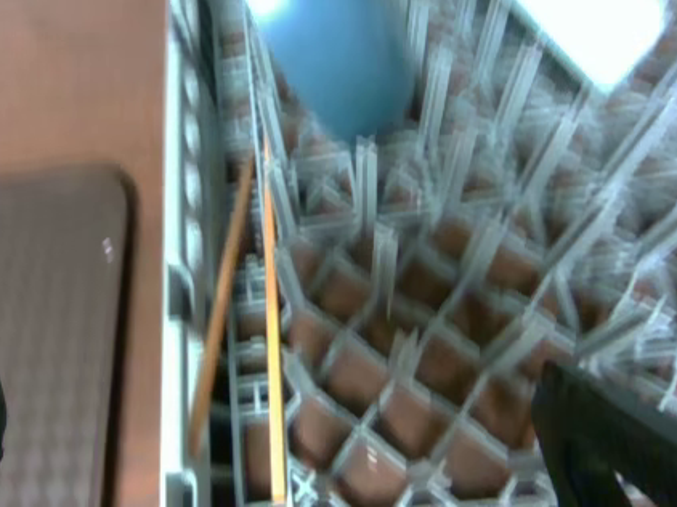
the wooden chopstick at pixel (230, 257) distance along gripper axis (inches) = 8.2
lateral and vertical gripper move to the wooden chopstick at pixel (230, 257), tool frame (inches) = left 1.0, down 3.3
